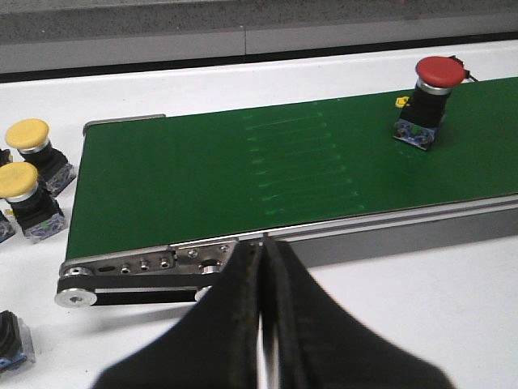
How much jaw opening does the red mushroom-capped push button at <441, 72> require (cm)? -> about 3.6 centimetres
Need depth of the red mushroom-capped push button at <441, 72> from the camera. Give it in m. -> about 0.316 metres
